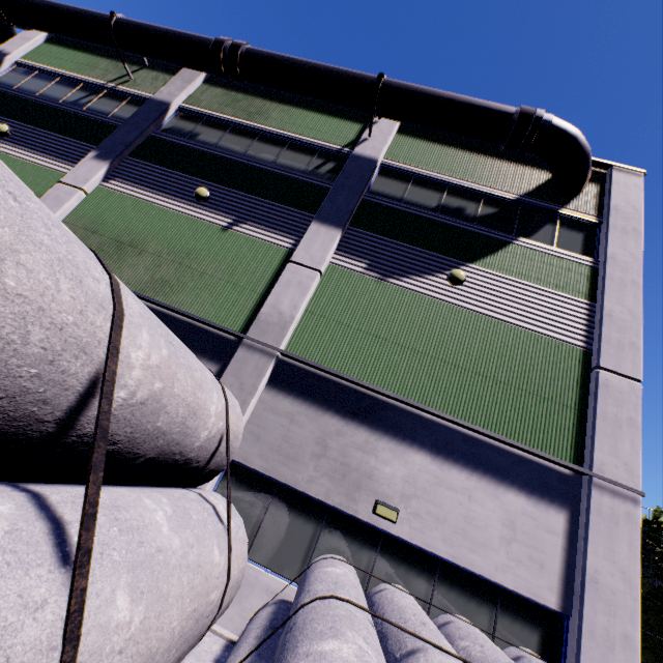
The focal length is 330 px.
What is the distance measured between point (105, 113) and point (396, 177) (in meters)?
11.2

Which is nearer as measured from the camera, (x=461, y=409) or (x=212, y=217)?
(x=461, y=409)

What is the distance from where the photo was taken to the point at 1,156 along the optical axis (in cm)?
1118

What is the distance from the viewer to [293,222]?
32.6 ft

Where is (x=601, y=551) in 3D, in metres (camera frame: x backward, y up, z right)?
(-6.16, -4.09, 5.01)

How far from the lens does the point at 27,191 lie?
2.15 metres

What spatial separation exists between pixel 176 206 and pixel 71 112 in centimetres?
675

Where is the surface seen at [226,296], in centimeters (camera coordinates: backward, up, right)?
(-880, 92, -279)

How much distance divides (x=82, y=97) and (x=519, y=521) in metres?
19.6

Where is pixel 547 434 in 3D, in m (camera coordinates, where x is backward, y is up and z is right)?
(-7.28, -2.26, 4.74)

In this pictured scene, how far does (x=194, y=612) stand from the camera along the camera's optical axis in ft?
11.1

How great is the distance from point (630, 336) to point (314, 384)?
778cm

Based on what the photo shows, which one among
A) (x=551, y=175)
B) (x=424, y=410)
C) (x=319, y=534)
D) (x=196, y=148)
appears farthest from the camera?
(x=196, y=148)

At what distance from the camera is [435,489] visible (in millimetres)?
6801

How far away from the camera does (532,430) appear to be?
7.32 m

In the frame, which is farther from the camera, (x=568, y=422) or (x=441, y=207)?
(x=441, y=207)

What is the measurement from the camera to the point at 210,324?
8172 millimetres

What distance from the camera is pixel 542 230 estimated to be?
32.8 feet

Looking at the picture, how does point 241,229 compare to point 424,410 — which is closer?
point 424,410

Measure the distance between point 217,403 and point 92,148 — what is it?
11.7 m

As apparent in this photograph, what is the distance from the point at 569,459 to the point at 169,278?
1056cm

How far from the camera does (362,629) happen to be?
115 inches

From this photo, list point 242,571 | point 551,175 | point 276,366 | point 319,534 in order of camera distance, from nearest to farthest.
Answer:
point 242,571, point 319,534, point 276,366, point 551,175
